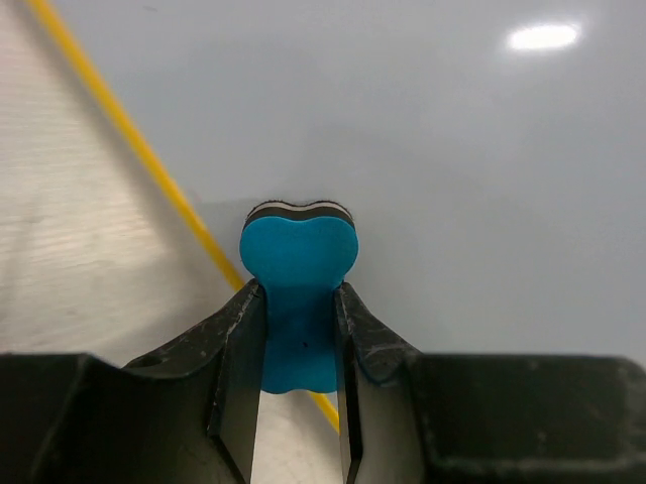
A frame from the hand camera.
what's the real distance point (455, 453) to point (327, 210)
10.6 centimeters
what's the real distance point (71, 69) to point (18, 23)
2.0 centimeters
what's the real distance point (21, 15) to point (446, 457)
19.2 centimeters
